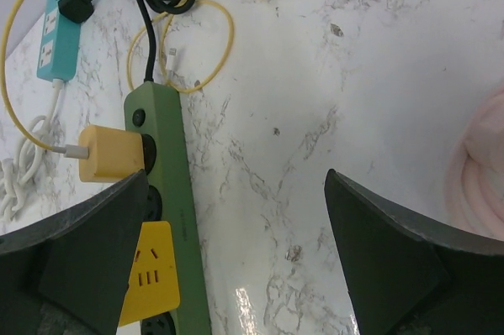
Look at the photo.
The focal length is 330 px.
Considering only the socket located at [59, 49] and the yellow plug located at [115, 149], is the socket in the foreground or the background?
the background
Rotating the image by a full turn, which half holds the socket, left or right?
left
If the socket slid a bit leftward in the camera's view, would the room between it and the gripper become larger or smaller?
larger
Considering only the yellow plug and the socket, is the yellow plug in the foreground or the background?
the foreground
